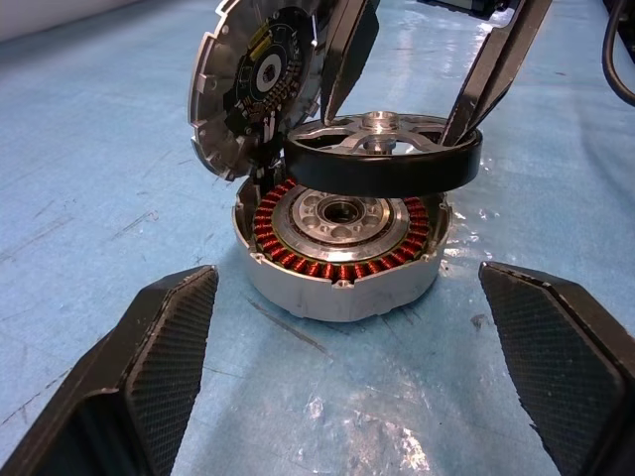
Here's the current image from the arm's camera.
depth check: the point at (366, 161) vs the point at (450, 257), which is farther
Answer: That's the point at (450, 257).
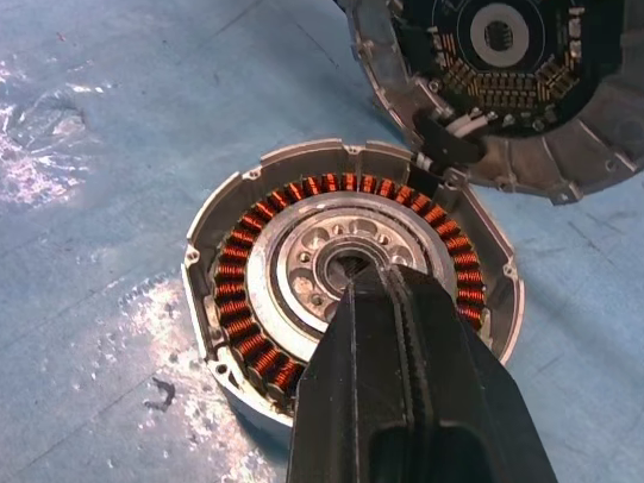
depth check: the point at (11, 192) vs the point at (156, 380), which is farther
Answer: That's the point at (11, 192).
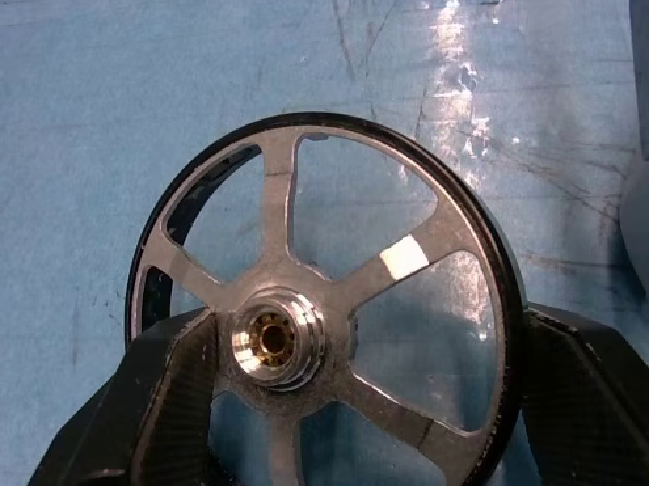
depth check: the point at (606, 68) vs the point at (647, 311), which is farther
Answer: That's the point at (606, 68).
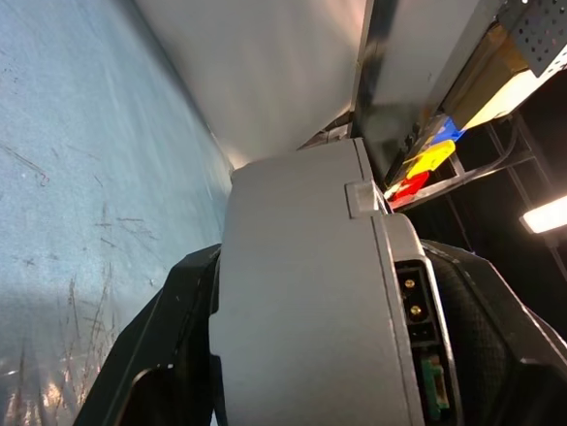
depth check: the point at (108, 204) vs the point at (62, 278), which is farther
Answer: That's the point at (108, 204).
